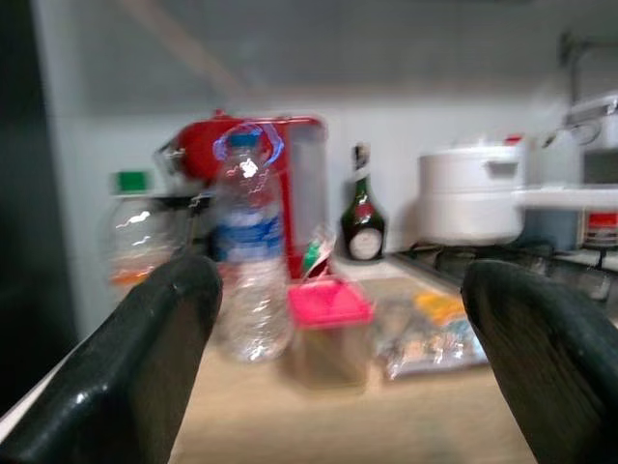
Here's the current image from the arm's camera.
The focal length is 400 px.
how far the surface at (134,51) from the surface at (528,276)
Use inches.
About 36.2 in apart.
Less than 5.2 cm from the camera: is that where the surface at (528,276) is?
No
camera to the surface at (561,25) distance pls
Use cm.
89.1 cm or so.
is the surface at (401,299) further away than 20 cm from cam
Yes
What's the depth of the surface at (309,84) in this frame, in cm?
I'd estimate 83.4 cm.
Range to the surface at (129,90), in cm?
The depth is 81.5 cm.
